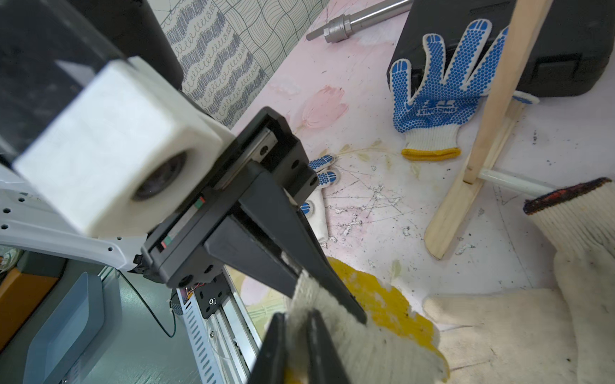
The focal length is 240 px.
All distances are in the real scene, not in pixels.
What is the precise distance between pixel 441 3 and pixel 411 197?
0.292 metres

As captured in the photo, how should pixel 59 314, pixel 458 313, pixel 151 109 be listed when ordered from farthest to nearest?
pixel 59 314 → pixel 458 313 → pixel 151 109

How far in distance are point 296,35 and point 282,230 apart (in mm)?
757

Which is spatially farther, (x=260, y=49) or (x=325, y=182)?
(x=260, y=49)

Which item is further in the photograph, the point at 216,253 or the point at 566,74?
the point at 566,74

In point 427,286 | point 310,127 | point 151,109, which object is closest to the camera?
point 151,109

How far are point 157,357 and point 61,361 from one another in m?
0.313

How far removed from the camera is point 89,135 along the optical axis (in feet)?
0.151

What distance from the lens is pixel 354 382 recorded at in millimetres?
90

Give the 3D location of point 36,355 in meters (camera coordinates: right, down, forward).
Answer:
(-0.743, 0.419, 0.603)

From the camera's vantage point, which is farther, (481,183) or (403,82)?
(403,82)

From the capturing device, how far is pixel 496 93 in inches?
8.05

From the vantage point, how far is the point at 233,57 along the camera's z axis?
626 mm

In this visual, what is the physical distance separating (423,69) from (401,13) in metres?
0.241

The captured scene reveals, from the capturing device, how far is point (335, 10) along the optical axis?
0.649 meters

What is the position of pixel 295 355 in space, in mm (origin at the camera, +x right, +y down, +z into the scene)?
(-5, 56, 88)

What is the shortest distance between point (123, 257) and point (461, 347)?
1.492 feet

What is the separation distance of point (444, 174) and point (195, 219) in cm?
34.0

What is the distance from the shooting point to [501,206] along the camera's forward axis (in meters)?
0.301

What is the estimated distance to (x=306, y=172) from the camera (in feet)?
0.543

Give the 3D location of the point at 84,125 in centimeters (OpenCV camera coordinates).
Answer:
(-4.6, -1.3, 4.5)

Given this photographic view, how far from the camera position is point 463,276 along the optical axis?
29.1 cm

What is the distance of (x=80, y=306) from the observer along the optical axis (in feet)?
2.135
